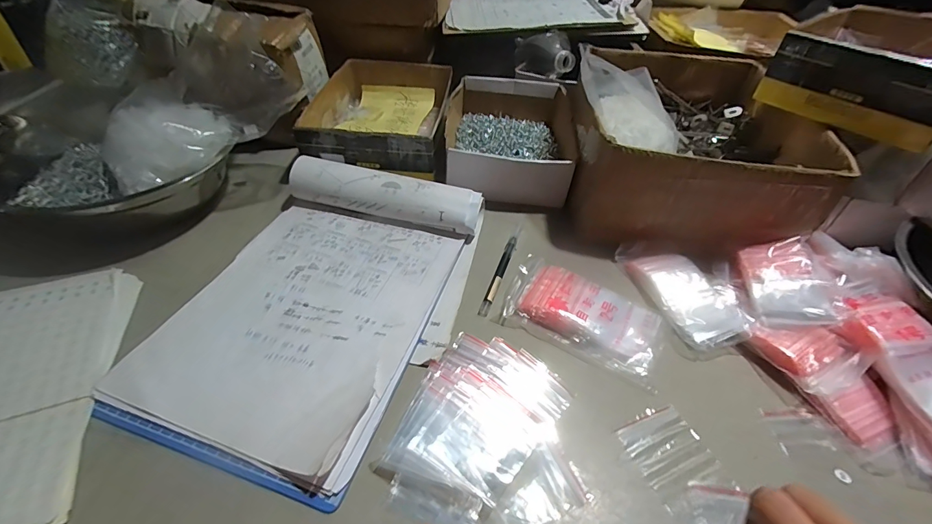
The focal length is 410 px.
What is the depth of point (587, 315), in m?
0.381
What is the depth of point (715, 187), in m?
0.478
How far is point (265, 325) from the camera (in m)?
0.361
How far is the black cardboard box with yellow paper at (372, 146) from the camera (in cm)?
60.2
